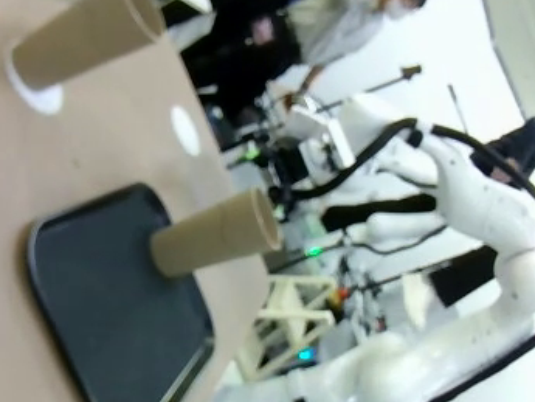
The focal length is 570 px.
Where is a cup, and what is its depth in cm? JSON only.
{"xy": [241, 227], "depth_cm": 69.5}
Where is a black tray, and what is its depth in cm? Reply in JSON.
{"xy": [134, 332], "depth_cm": 64.7}
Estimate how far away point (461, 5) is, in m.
2.79
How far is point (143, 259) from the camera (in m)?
0.72
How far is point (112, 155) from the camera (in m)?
0.74
